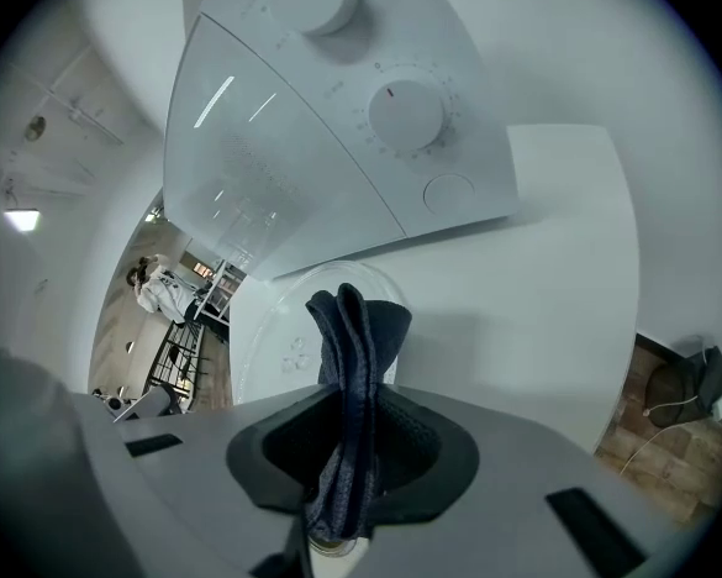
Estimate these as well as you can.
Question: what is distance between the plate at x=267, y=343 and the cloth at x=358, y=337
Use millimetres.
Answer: approximately 234 millimetres

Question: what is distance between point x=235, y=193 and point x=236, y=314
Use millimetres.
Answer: approximately 395 millimetres

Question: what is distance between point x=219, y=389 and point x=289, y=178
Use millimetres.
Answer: approximately 3088 millimetres

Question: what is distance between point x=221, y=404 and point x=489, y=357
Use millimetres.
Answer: approximately 2912 millimetres

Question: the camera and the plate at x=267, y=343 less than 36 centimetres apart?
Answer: yes

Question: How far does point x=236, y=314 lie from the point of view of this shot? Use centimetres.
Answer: approximately 45.7 centimetres

